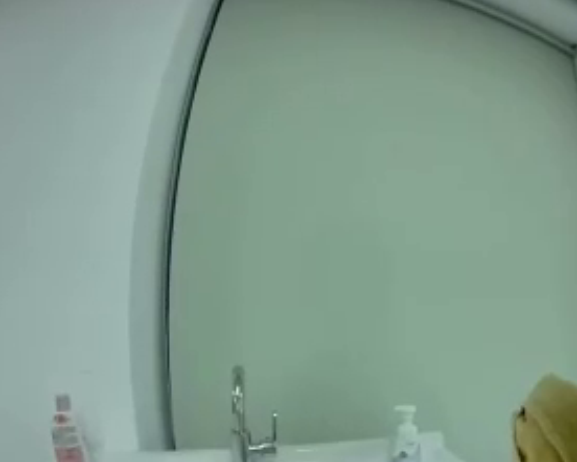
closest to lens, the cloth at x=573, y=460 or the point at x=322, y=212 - the cloth at x=573, y=460
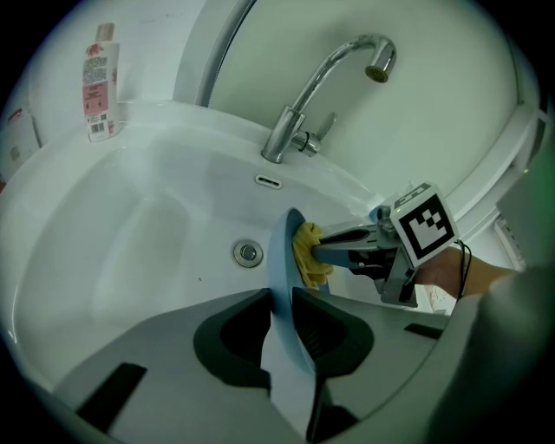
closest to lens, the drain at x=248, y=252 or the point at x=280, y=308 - the point at x=280, y=308
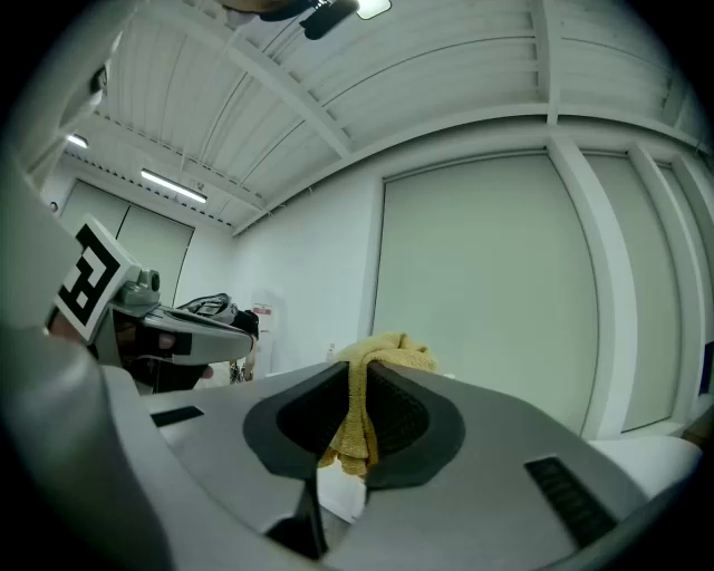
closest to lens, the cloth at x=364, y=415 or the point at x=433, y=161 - the cloth at x=364, y=415
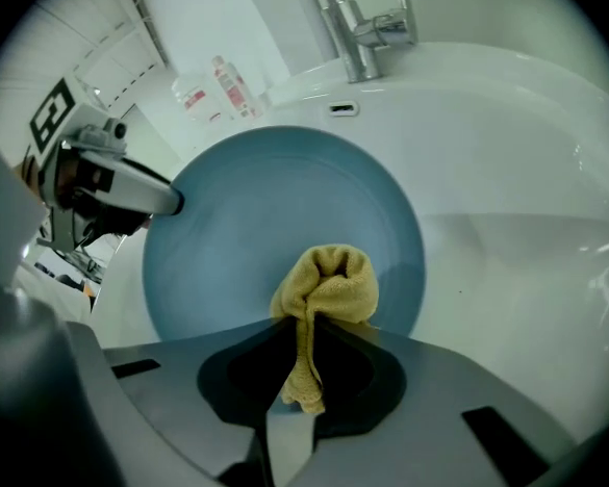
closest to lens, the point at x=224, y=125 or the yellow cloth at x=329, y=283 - the yellow cloth at x=329, y=283
